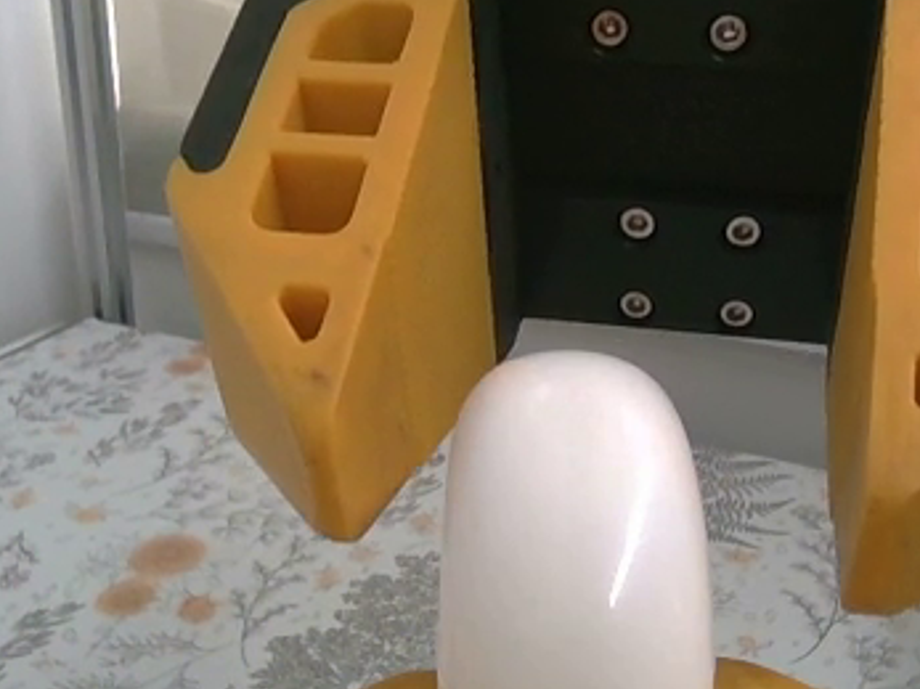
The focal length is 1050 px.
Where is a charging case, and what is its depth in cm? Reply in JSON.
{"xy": [574, 632], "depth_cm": 6.8}
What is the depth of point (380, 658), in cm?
50.6
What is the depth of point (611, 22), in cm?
14.0
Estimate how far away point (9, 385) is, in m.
0.76
